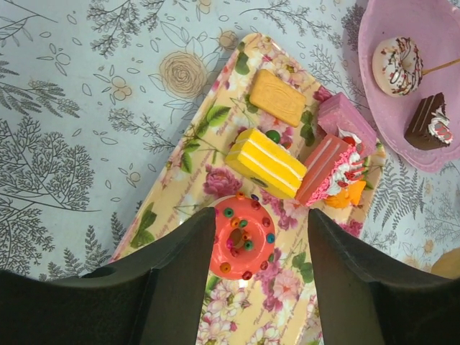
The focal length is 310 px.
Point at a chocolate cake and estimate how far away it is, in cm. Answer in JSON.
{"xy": [429, 136], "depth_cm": 37.8}
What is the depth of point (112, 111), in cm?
22.7
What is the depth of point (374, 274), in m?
0.071
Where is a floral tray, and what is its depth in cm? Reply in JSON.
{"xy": [259, 310], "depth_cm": 28.3}
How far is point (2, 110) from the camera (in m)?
0.194
